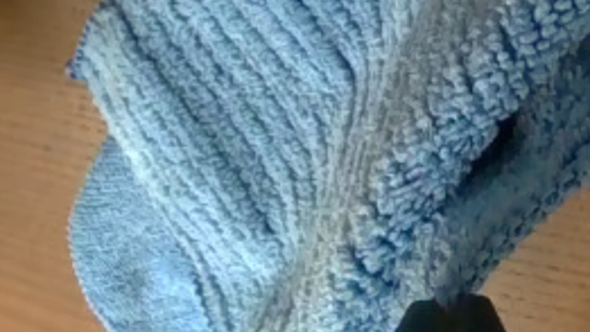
Point (362,68): less than 11 in from camera?
a) No b) Yes
b
Which is closest to the camera between point (276,118) and point (14,188)?
a) point (276,118) b) point (14,188)
a
How far apart, point to point, are point (573,163) and point (276,118)?
a) 7 in b) 3 in
b
